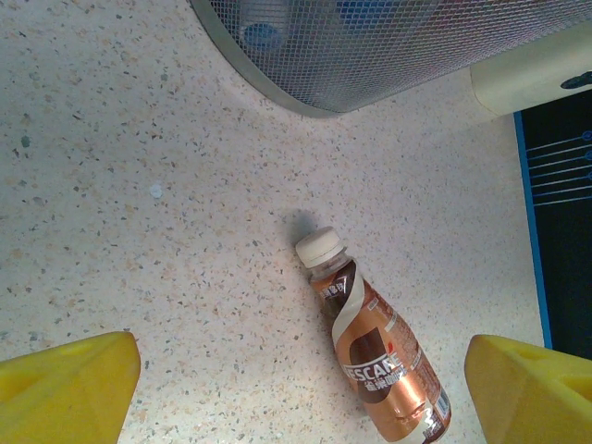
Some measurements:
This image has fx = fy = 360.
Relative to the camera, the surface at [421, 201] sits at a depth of 40 centimetres.
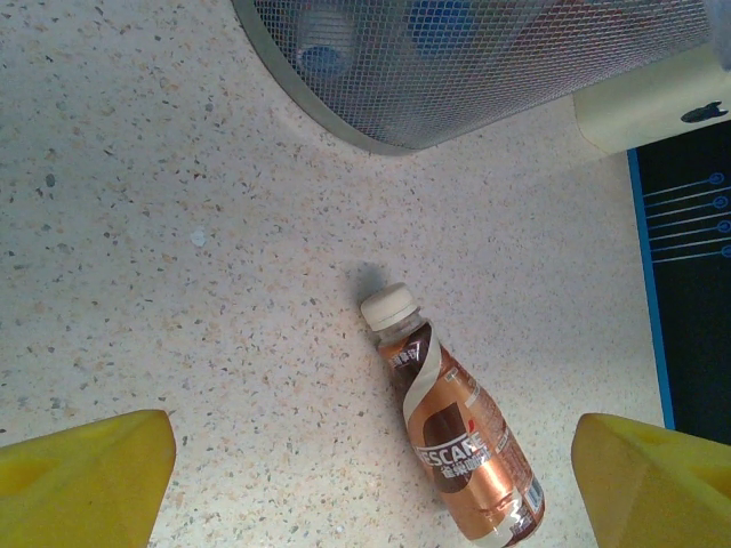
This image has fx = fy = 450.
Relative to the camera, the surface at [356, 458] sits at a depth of 26 centimetres.
